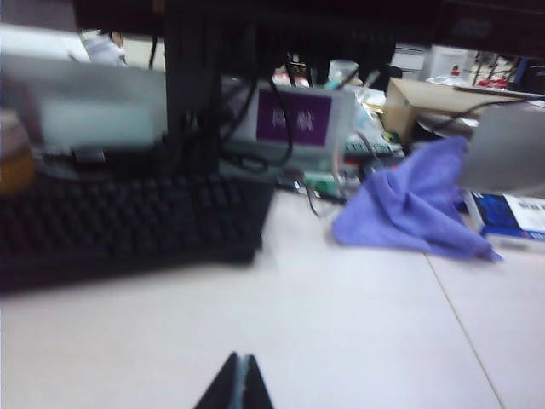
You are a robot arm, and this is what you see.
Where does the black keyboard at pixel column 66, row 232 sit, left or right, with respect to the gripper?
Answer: left
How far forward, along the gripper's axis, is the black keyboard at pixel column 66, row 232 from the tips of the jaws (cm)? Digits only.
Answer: 28.1
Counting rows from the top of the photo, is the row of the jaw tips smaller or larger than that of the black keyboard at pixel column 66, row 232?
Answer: larger
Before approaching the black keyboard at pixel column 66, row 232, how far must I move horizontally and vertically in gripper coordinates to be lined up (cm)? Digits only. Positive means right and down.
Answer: -22.0, 14.6
